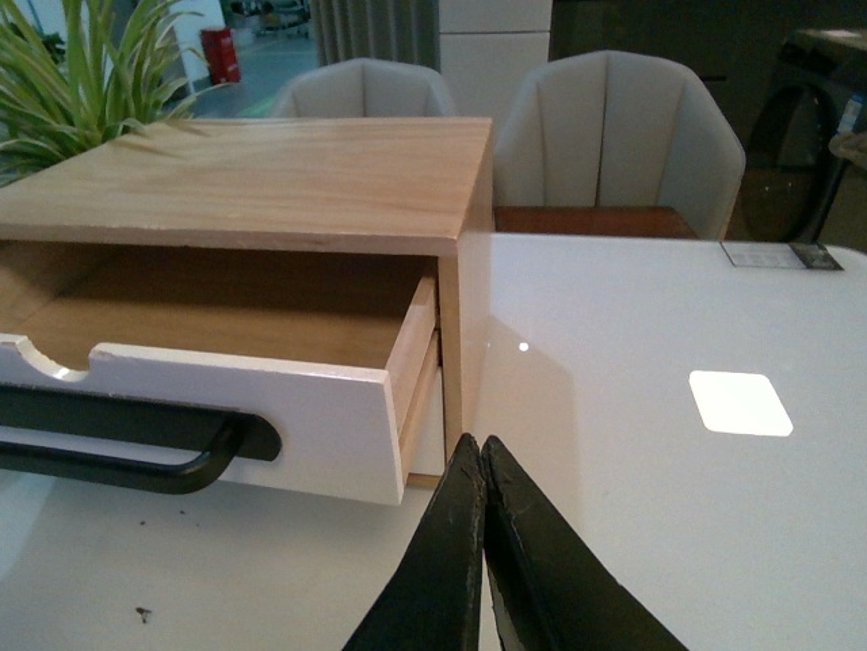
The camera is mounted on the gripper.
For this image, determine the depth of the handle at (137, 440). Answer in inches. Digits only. 10.0
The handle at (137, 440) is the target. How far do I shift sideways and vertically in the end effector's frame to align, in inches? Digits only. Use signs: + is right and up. -5.9, -4.0
